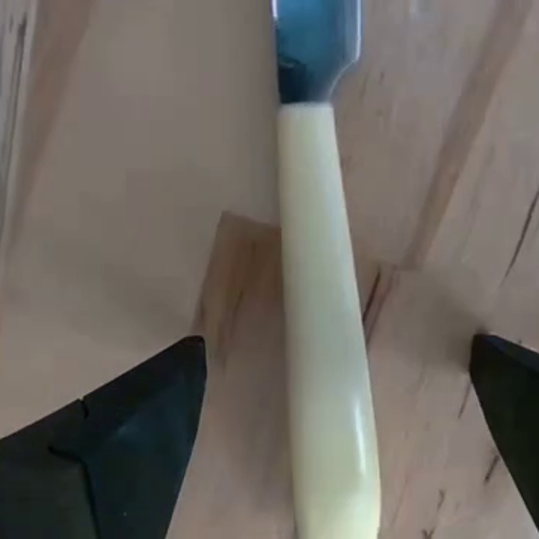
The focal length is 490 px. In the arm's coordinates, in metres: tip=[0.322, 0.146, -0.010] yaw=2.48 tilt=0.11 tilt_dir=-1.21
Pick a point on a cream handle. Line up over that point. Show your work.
Cream handle: pixel (324, 373)
Where the gripper would land: (348, 353)
Gap right in the picture: about -0.005 m
Gap up in the picture: about 0.001 m
Picture right, in the arm's axes = (cos(yaw), sin(yaw)) = (cos(2.48), sin(2.48)) = (-0.789, 0.614)
Picture up, in the arm's axes = (-sin(yaw), cos(yaw)) = (-0.614, -0.789)
Move = gap right * picture right + gap up * picture up = -0.005 * (-0.789, 0.614) + 0.001 * (-0.614, -0.789) = (0.003, -0.004) m
Target = tip + move = (0.322, 0.146) + (0.003, -0.004) = (0.325, 0.142) m
Length of the move = sqrt(0.003^2 + (-0.004)^2) = 0.005 m
Already lined up (within 0.02 m)? 0.005 < 0.02, so yes
